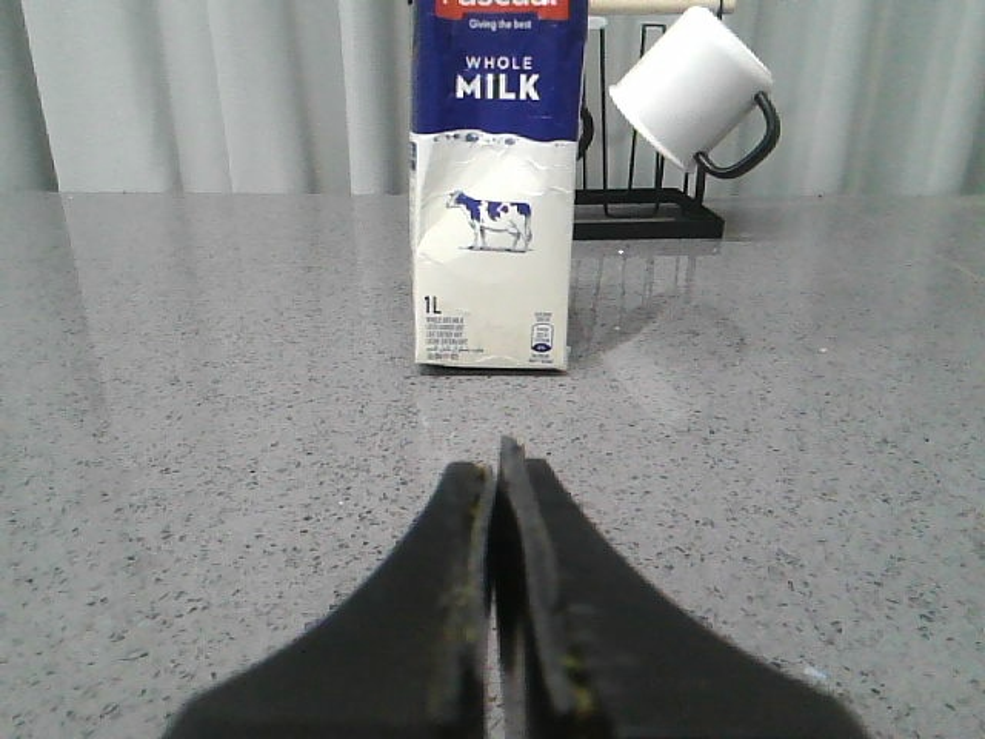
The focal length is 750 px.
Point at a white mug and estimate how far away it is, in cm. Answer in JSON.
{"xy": [688, 91], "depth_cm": 52.8}
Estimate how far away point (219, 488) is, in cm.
28.0
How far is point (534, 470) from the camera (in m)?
0.113
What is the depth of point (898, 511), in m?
0.264
